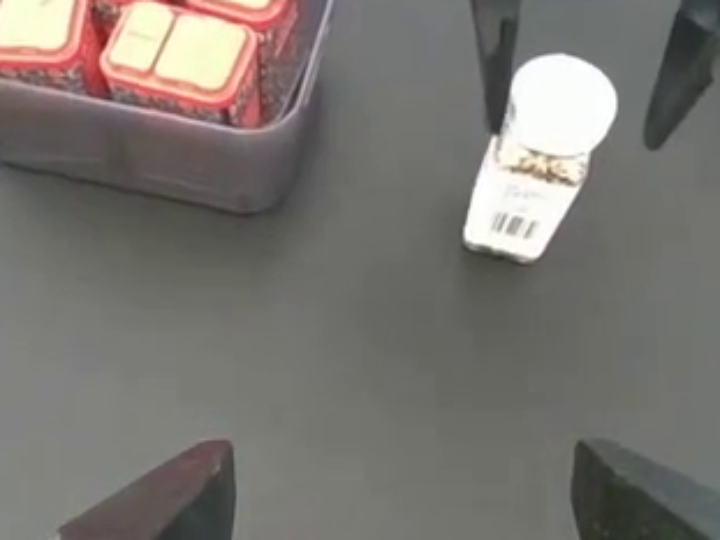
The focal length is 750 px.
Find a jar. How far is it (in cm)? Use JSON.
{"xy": [533, 156], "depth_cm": 31.9}
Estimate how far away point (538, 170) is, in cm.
32.5
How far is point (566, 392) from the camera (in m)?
0.38
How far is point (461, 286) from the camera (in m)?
0.40
